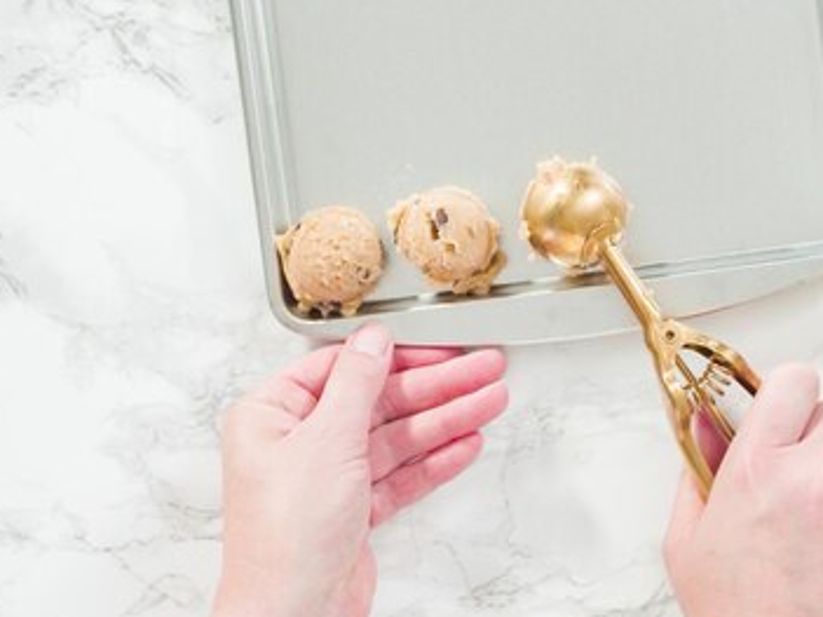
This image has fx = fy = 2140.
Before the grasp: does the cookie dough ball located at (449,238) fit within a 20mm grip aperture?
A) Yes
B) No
B)
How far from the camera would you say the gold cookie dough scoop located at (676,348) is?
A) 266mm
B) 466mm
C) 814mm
C)
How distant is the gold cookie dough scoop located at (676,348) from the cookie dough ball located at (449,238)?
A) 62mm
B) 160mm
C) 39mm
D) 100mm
D)
